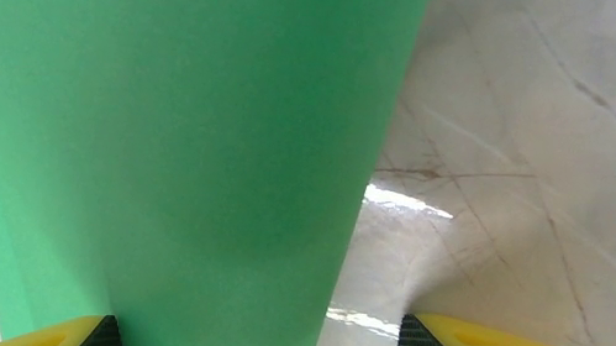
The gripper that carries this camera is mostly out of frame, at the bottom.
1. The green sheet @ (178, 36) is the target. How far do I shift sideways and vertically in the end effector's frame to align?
You'd move 1.3 centimeters to the left and 5.6 centimeters up.
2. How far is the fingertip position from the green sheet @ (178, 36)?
The green sheet @ (178, 36) is 5.8 centimeters away.
